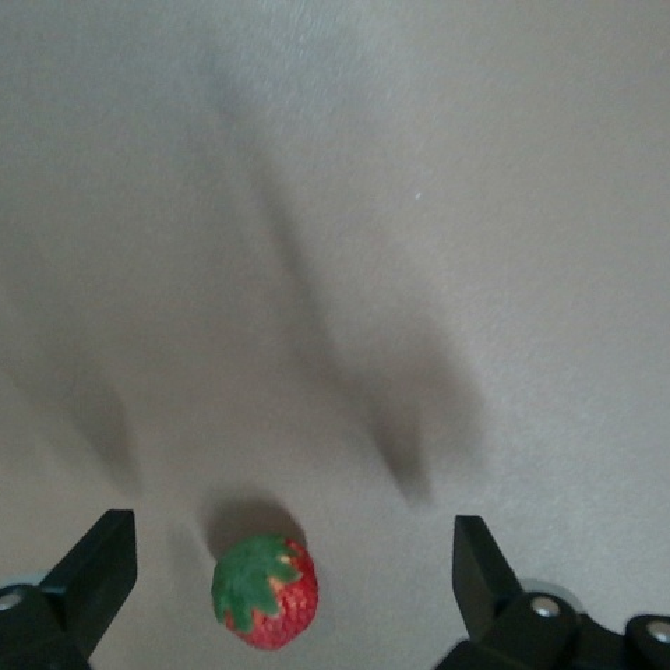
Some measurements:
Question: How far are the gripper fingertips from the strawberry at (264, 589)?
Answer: Roughly 0.017 m.

